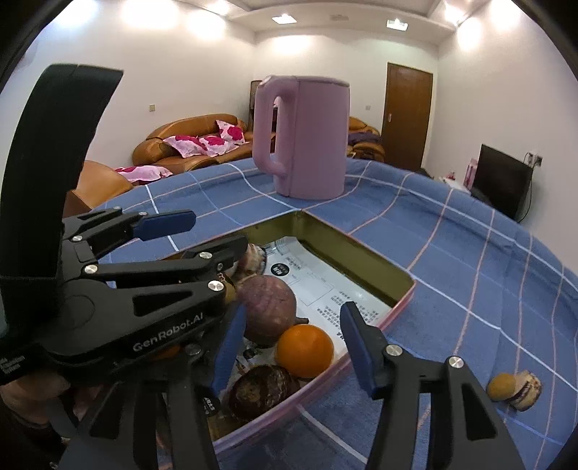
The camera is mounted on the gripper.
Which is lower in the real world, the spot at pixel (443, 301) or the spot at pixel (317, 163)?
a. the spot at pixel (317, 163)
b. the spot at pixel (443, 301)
b.
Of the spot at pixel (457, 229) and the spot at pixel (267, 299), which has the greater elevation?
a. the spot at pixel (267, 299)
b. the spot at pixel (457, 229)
a.
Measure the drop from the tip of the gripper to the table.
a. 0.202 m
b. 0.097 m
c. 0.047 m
c.
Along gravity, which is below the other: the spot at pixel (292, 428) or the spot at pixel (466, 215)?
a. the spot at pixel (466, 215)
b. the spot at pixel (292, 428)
b.
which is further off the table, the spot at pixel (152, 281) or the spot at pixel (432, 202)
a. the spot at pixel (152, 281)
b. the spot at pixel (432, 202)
a.
